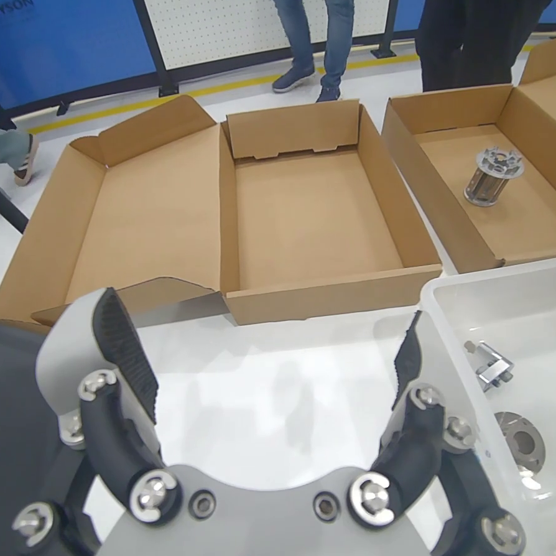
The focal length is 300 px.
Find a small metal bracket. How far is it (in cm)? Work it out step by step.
Position in the image: (496, 371)
Endpoints: (483, 341), (501, 383)
Size in the image = sqrt((501 - 483)^2 + (383 - 341)^2) = 46 px
Actual size: about 4.3 cm
Distance from the camera = focal length * actual size / size in the image = 300 * 4.3 / 46 = 28.0 cm
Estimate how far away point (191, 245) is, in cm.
33.6
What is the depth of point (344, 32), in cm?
122.7
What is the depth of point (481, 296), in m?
0.262
